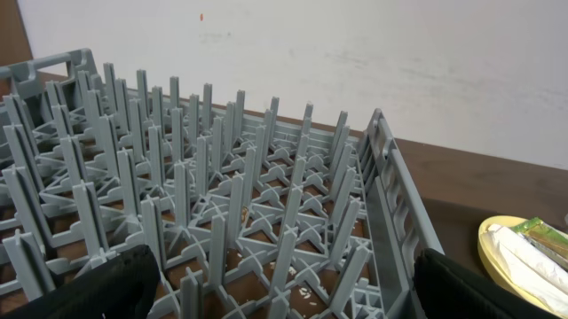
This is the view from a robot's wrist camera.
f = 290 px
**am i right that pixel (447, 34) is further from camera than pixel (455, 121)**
No

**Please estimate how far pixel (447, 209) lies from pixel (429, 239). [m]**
0.238 metres

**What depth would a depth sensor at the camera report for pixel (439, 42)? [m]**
0.525 metres

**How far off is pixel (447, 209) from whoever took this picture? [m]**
0.417 metres

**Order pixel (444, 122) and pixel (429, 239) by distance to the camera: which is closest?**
Pixel (429, 239)

